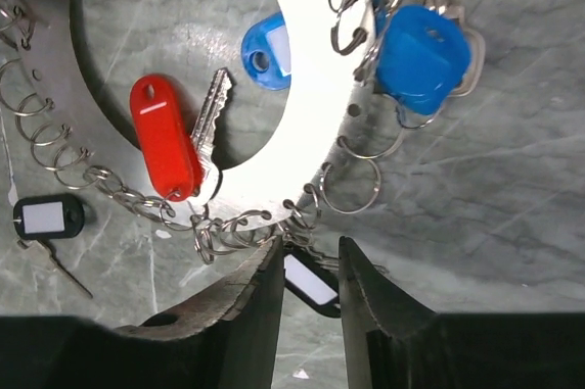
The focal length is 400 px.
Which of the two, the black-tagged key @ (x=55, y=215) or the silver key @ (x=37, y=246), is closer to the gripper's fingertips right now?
The black-tagged key
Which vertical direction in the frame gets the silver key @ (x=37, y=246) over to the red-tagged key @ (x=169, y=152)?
Up
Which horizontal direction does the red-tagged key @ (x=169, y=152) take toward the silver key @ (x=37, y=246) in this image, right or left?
Left
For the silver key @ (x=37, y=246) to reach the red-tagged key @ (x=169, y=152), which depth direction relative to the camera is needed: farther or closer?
Closer
